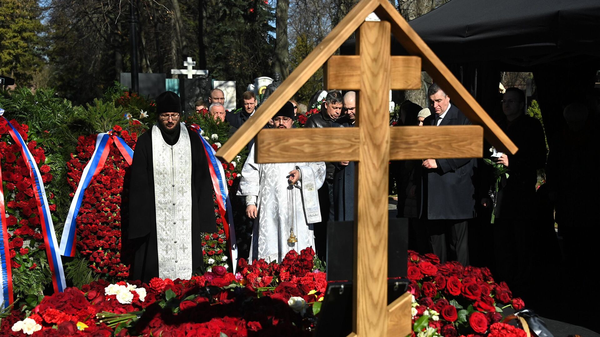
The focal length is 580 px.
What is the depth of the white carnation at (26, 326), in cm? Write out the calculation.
Endpoints: (14, 323), (41, 328)
Physical span ≈ 12.7 cm
Span in pixels = √((41 - 14)² + (328 - 323)²) = 27 px
Distance = focal length × physical span / span in pixels = 580 × 12.7 / 27 = 272.8 cm
